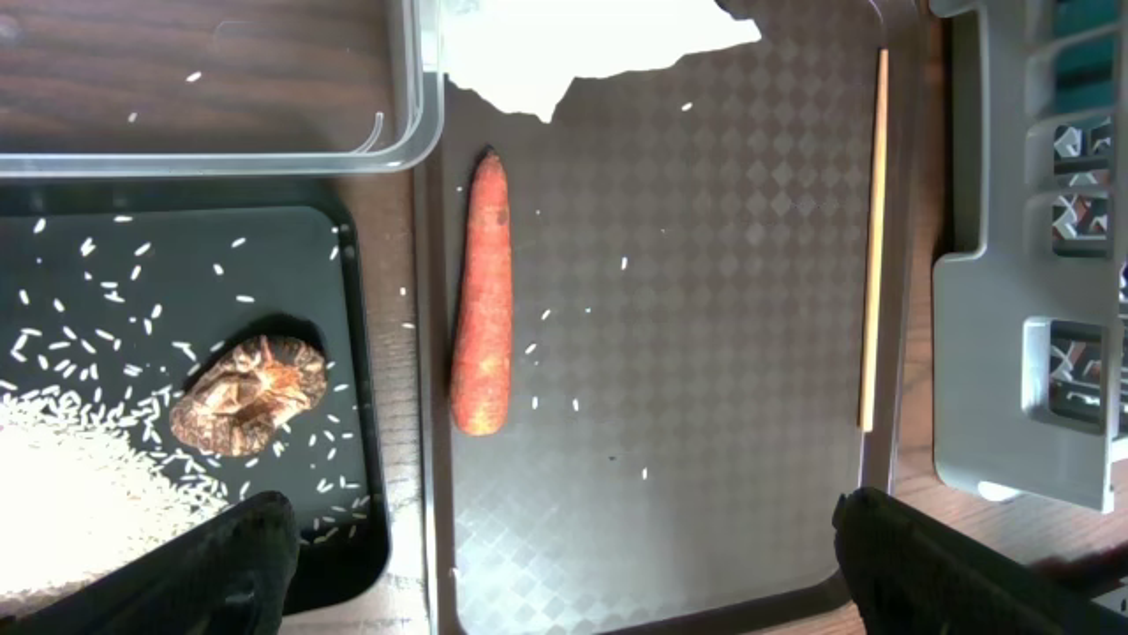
| measured distance the black tray @ x=631, y=512 to the carrot @ x=483, y=343 | 14.1 centimetres |
| real length of the carrot @ x=483, y=343 | 14.1 centimetres |
| the carrot @ x=483, y=343 width (real) | 2.4 centimetres |
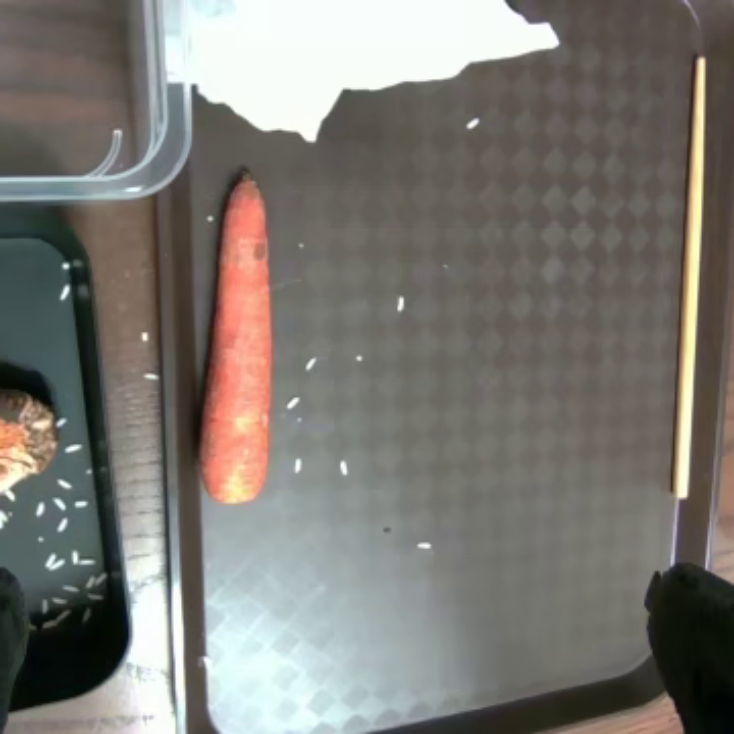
| measured distance the carrot @ x=233, y=447 to the tissue @ x=286, y=51 | 15.9 centimetres |
